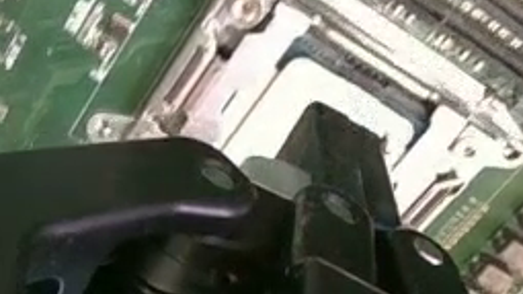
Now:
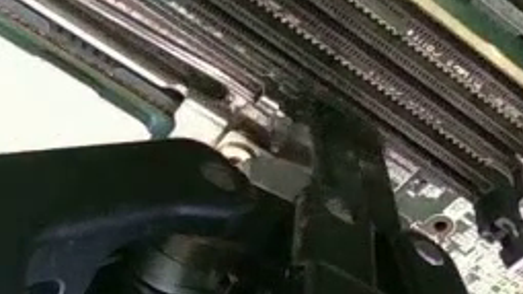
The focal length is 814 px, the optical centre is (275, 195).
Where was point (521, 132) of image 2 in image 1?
out of view
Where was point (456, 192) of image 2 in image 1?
out of view
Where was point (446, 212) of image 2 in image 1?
out of view
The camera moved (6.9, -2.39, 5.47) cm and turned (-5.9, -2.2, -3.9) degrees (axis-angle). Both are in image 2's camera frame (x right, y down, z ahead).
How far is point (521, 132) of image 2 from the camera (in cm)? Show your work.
In image 1: out of view, so can't triangulate
Depth ≈ 15.3 cm
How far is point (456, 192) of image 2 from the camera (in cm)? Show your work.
In image 1: out of view, so can't triangulate
Depth ≈ 16.0 cm
